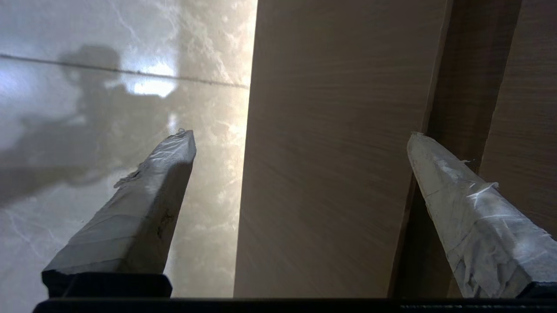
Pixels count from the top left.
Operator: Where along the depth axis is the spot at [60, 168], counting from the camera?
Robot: Maybe 467 mm.
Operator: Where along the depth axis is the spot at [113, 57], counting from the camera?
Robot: Maybe 466 mm.
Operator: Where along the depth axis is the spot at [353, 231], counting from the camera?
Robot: Maybe 199 mm.
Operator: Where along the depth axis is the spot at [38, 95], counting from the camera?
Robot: Maybe 436 mm.
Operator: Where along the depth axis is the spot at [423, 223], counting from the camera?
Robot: Maybe 157 mm.
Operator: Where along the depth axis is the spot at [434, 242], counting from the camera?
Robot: Maybe 151 mm.
